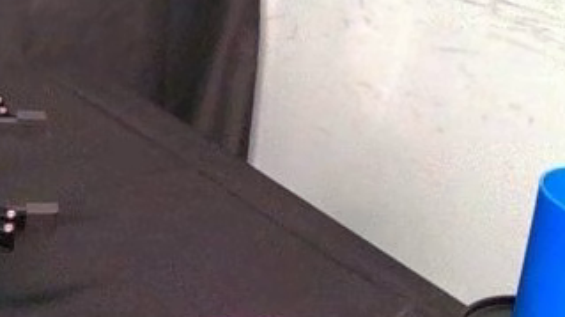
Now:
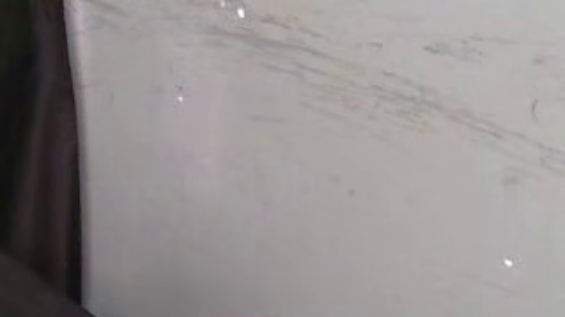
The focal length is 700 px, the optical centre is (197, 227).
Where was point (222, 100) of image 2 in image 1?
[409, 31]
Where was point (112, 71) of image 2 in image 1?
[299, 4]
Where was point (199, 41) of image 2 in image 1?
out of view
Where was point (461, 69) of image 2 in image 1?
out of view
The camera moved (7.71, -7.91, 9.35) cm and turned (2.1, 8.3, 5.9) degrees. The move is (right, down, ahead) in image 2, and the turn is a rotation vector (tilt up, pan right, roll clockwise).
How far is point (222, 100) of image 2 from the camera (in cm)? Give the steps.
In image 1: (409, 31)
Lens distortion: small
With the camera's turn undone = (409, 31) rotated by (-2.1, -8.3, -5.9) degrees = (282, 49)
Shift in x = 282 − 222 = 60 px
Pixels from centre = 282 − 197 = 85 px
Depth = (focal length × move right − pixels from centre × move ahead) / shift = (700 × 7.71 − 85 × 9.35) / 60 = (5397 − 794.75) / 60 = 4602.25 / 60 = 76.7 cm
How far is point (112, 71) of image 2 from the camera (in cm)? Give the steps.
In image 1: (299, 4)
Lens distortion: small
With the camera's turn undone = (299, 4) rotated by (-2.1, -8.3, -5.9) degrees = (175, 30)
Shift in x = 175 − 112 = 63 px
Pixels from centre = 175 − 197 = -22 px
Depth = (focal length × move right − pixels from centre × move ahead) / shift = (700 × 7.71 − (-22) × 9.35) / 63 = (5397 − (-205.7)) / 63 = 5602.7 / 63 = 88.9 cm
